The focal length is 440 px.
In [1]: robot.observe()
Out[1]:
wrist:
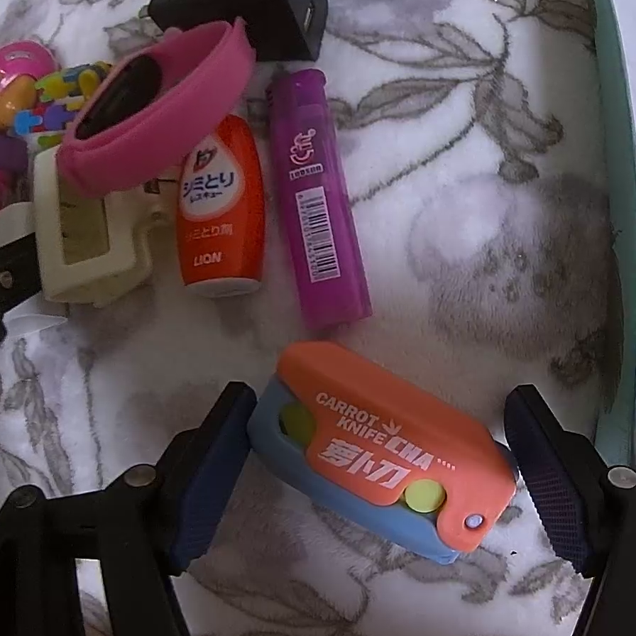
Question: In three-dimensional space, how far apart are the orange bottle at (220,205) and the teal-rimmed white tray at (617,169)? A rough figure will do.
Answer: 12 centimetres.

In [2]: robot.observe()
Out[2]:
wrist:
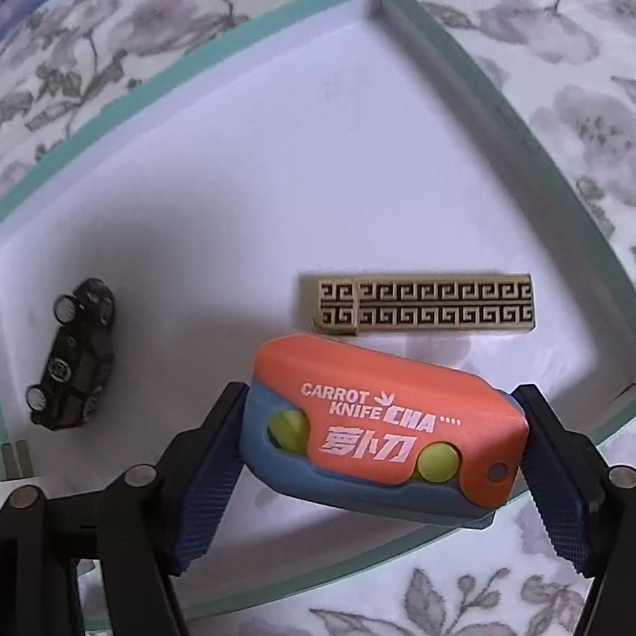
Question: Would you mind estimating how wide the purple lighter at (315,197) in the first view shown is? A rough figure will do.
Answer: 2 centimetres.

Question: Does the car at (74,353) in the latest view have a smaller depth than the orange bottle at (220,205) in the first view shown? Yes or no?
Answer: No.

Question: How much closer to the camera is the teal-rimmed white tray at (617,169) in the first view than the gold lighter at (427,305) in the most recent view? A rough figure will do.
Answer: 4 centimetres.

